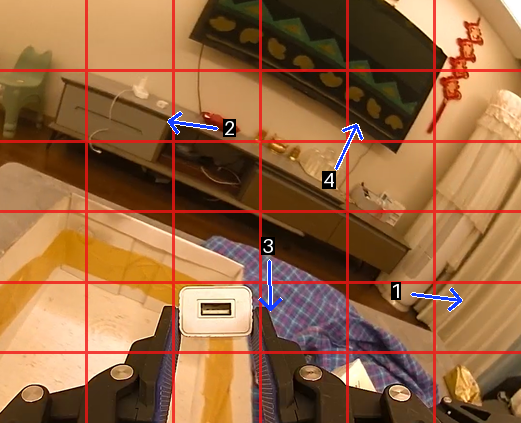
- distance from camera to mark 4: 6 ft
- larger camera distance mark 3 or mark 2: mark 2
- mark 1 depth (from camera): 6 ft
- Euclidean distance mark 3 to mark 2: 4 ft
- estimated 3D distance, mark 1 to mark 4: 5 ft
